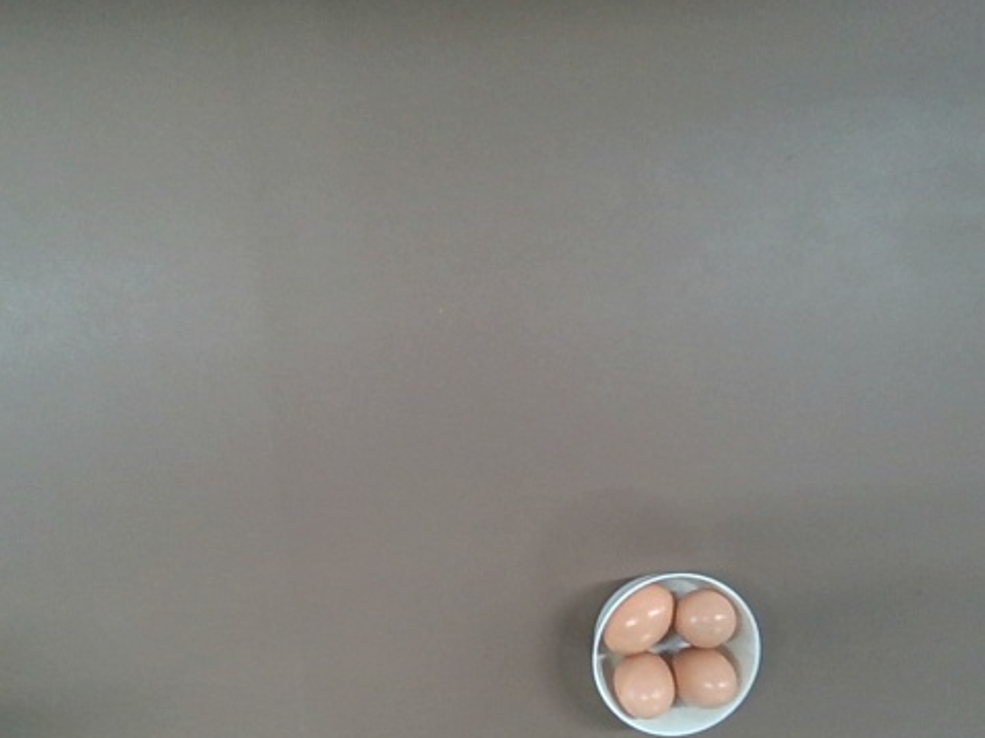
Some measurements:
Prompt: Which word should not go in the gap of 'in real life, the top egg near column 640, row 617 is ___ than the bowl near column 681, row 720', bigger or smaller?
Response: Bigger

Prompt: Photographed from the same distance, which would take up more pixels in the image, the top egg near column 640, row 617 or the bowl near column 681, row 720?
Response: The bowl

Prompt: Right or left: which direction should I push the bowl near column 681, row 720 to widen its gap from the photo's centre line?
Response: Right

